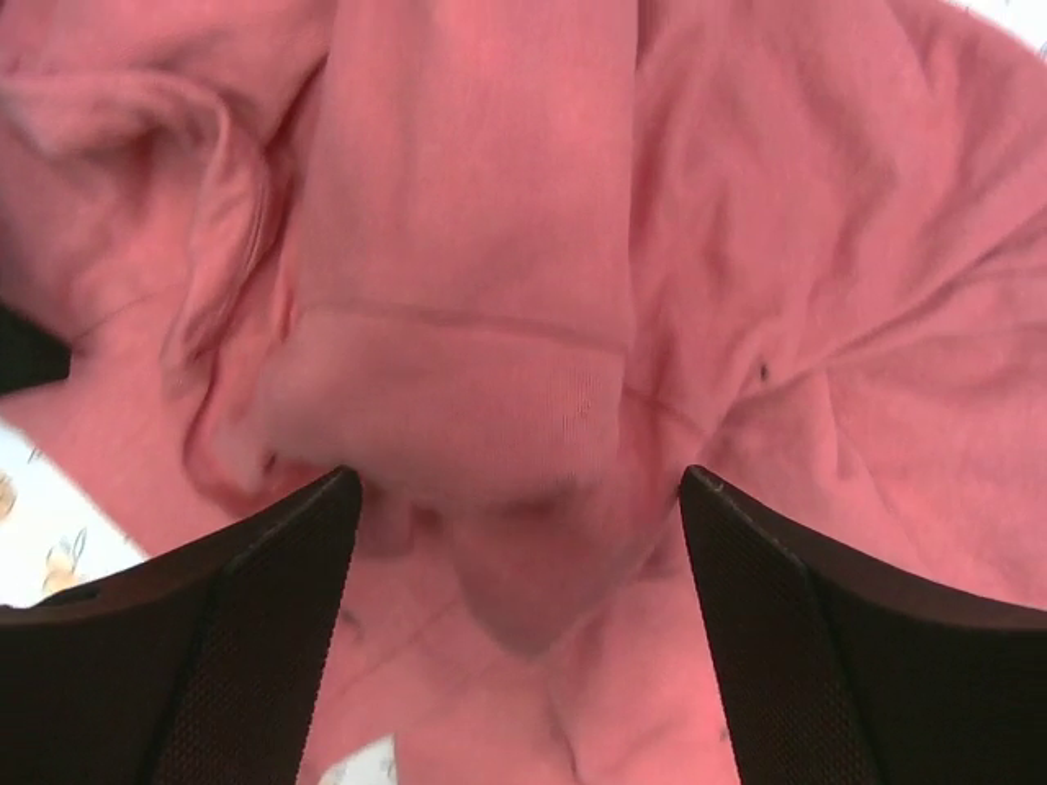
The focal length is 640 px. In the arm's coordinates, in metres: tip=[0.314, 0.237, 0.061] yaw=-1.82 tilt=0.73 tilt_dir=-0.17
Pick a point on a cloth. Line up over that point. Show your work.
Cloth: at (517, 260)
Going straight down, the gripper lands at: (518, 482)
Gap right in the picture ≈ 0.001 m
Gap up in the picture ≈ 0.050 m
Picture right, in the arm's axes = (cos(yaw), sin(yaw)) = (cos(-1.82), sin(-1.82)) = (-0.247, -0.969)
Picture up, in the arm's axes = (-sin(yaw), cos(yaw)) = (0.969, -0.247)
Move = gap right × picture right + gap up × picture up = 0.001 × (-0.247, -0.969) + 0.050 × (0.969, -0.247) = (0.048, -0.013) m
Target = tip + move = (0.314, 0.237) + (0.048, -0.013) = (0.362, 0.224) m
Distance to move = √(0.048² + (-0.013)²) = 0.050 m
Lined up before moving (within 0.02 m)? 0.050 ≥ 0.02, so no
